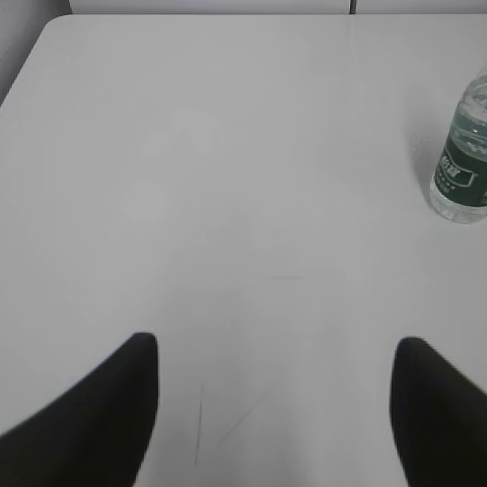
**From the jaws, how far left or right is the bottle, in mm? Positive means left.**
-155

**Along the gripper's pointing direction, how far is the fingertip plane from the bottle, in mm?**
276

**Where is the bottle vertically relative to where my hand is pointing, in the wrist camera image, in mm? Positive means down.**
-4

